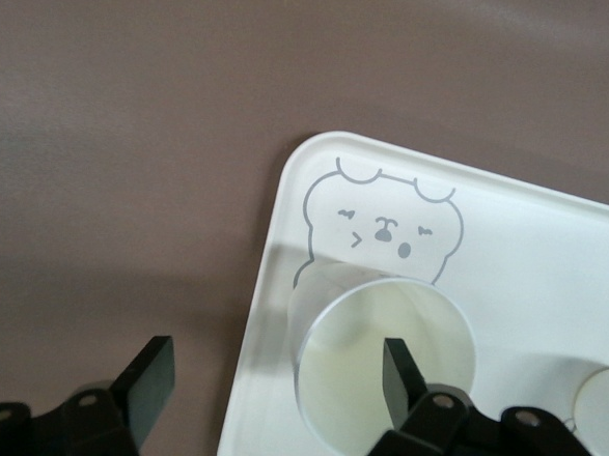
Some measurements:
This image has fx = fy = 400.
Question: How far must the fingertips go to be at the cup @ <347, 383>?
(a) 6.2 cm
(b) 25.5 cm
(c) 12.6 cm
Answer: a

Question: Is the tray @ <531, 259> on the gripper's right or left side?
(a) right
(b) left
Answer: a

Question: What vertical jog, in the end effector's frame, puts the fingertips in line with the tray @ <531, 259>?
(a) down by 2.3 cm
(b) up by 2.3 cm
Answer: b

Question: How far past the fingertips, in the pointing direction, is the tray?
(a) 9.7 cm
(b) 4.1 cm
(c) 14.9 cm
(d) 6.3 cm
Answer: a

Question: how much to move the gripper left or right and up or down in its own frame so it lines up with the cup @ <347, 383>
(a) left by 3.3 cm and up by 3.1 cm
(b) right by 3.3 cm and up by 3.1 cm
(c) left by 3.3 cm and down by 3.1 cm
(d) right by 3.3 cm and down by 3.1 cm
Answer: d

